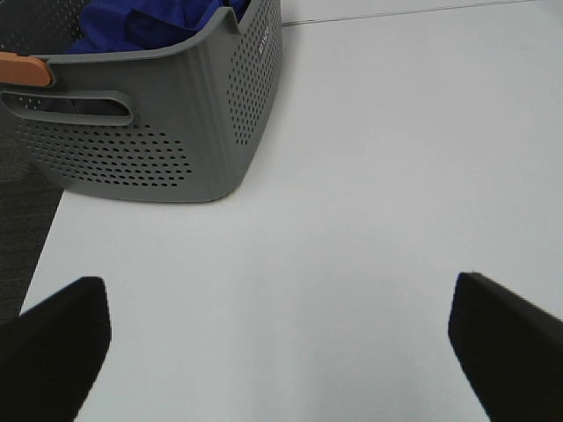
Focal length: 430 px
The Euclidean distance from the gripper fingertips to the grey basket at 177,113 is 0.27 m.
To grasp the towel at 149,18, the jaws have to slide left.
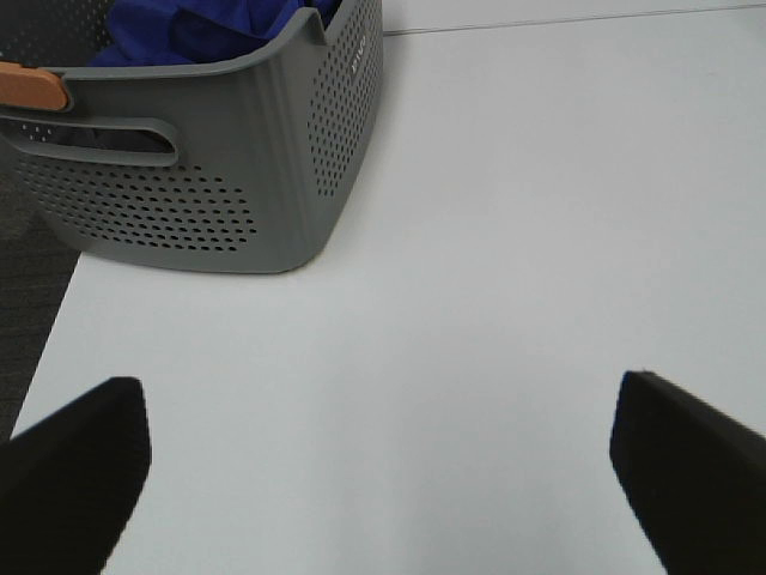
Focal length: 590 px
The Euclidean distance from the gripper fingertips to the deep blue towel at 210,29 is 0.45 m.
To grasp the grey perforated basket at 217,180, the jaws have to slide left.
